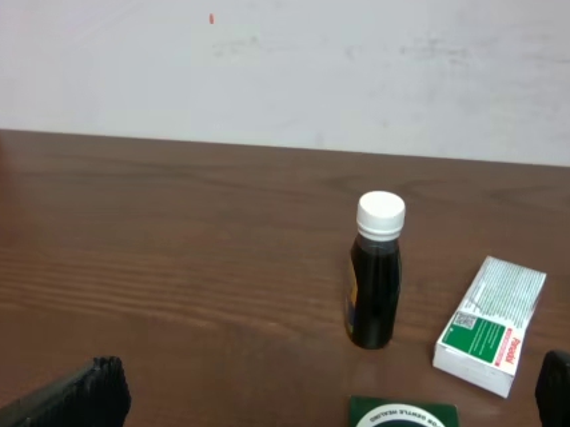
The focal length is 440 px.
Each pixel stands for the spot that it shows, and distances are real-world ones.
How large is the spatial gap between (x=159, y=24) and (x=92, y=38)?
97 millimetres

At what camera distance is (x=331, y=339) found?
31.8 cm

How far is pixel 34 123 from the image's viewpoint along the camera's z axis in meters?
0.684

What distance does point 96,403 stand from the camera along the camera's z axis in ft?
0.283

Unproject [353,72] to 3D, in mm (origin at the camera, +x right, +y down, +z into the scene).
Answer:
(89, -181, 555)

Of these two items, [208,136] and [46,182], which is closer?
[46,182]

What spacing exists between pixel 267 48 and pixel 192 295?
0.344m

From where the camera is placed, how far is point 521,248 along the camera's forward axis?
1.335 feet

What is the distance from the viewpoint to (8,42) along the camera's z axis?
24.45 inches

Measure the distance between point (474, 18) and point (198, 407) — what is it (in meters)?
0.499

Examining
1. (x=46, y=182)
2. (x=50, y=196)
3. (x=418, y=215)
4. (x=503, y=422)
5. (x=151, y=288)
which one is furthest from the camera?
(x=46, y=182)

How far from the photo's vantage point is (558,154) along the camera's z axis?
0.558 meters

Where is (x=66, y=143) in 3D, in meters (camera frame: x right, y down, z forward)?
(-0.312, -0.100, 0.651)

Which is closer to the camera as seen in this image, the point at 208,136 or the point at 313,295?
the point at 313,295

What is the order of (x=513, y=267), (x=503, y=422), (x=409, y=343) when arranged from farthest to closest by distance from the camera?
(x=513, y=267) → (x=409, y=343) → (x=503, y=422)

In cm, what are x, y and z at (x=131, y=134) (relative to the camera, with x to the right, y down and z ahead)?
(-22.4, -11.7, 66.2)

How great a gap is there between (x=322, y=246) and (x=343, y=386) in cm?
16.0

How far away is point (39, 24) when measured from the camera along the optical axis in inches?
23.61

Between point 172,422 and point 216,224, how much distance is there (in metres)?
0.222

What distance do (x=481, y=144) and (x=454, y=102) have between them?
0.241 feet

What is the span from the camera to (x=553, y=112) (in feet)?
1.745

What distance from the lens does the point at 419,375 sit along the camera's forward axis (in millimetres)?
287

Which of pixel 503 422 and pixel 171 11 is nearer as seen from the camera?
pixel 503 422
